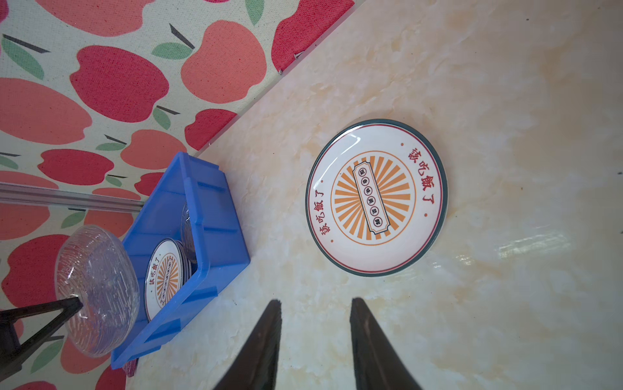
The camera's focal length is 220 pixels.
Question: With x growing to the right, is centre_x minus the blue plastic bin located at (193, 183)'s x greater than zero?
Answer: yes

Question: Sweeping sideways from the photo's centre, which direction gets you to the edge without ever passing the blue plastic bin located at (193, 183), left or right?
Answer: right

